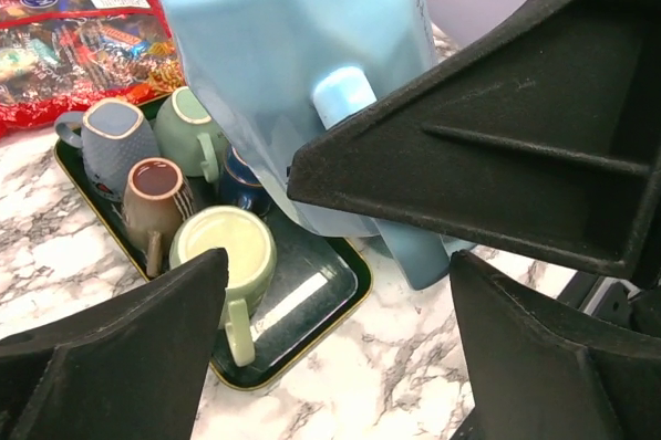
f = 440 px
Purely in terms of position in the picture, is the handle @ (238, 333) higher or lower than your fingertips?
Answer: Lower.
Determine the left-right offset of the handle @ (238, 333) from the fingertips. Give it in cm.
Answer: 8.7 cm left.
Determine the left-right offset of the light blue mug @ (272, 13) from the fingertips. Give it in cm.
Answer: 1.2 cm left.
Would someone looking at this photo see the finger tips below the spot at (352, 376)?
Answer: No.
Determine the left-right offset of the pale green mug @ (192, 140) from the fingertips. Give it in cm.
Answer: 15.8 cm left.
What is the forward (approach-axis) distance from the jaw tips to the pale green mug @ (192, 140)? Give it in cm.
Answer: Approx. 24.8 cm.
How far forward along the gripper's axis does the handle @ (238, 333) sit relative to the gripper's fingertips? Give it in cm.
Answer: Approx. 6.2 cm.
